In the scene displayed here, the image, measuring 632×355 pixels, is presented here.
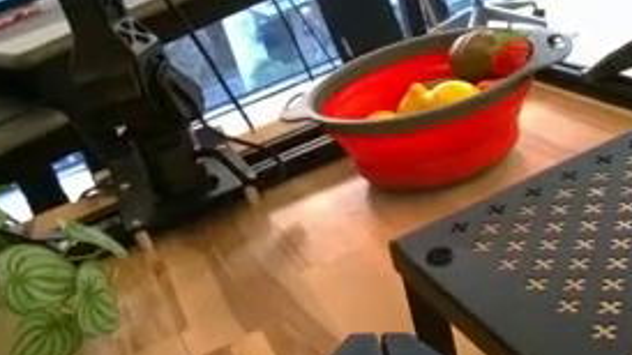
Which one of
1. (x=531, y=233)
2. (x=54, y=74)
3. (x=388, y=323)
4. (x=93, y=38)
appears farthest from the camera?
(x=54, y=74)

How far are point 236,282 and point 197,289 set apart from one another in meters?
0.033

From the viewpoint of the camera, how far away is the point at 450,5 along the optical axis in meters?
3.638

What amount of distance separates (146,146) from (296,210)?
153mm

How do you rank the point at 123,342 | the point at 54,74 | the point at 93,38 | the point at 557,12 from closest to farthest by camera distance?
the point at 123,342
the point at 93,38
the point at 54,74
the point at 557,12

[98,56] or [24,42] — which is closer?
[98,56]

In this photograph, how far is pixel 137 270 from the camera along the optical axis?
64.2 cm

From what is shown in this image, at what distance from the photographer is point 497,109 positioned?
0.567m

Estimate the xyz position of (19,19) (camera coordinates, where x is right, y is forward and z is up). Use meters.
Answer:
(-0.488, 1.249, 0.258)

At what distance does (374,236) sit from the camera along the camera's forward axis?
22.61 inches

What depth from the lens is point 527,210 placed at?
0.886 ft

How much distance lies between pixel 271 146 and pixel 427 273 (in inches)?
20.49

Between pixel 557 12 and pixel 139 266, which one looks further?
pixel 557 12

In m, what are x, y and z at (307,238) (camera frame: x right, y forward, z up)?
(-0.006, 0.602, -0.050)

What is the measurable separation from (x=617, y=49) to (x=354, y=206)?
273mm

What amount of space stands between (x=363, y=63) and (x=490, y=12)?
2.999 meters

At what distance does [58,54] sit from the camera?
968 mm

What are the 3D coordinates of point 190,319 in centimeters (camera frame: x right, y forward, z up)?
(-9.2, 54.3, -10.4)

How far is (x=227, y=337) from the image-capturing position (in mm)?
506

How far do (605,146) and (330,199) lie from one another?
14.89 inches

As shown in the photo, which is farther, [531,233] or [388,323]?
[388,323]

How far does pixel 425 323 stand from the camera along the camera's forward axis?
0.949 ft

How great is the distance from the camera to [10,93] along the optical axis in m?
1.070
